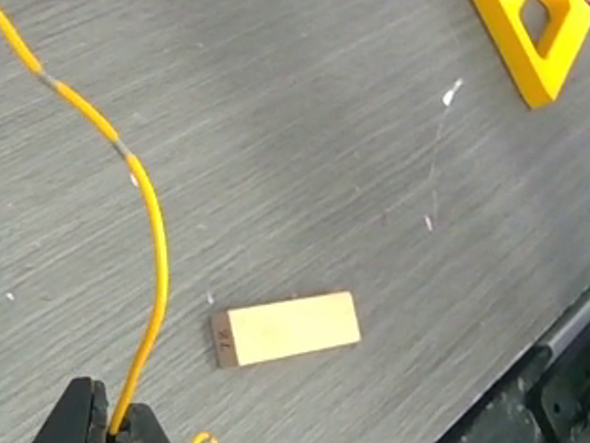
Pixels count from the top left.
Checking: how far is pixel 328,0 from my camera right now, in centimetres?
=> 46.7
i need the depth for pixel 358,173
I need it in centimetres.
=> 45.0
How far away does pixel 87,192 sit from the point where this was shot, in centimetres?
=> 33.7
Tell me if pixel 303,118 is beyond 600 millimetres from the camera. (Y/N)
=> N
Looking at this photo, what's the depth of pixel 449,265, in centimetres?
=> 47.9
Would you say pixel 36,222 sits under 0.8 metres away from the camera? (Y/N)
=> Y
